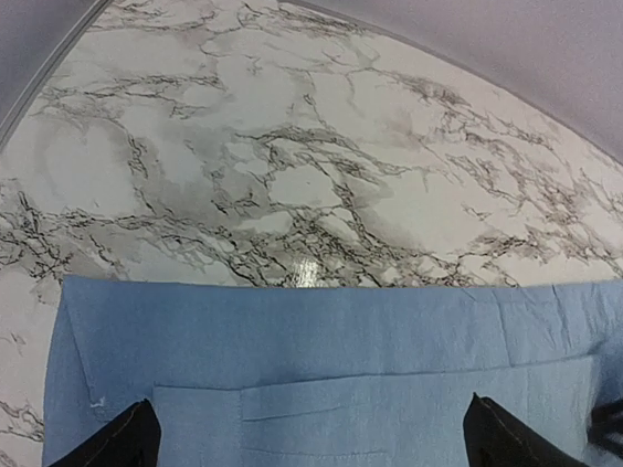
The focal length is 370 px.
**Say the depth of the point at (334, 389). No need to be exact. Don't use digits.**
Two hundred forty-five millimetres

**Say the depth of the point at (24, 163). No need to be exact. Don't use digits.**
Two hundred forty-two millimetres

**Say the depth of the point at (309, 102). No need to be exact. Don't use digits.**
Three hundred thirty-two millimetres

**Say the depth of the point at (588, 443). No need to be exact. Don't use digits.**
Two hundred seventy-five millimetres

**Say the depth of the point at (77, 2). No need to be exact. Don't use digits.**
Three hundred thirty-three millimetres

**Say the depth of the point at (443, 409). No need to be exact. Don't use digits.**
Two hundred fifty-seven millimetres

